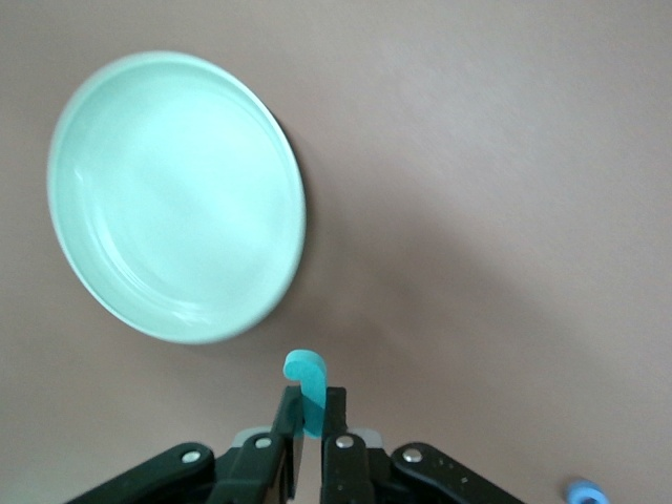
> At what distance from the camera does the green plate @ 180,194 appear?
29.9 centimeters
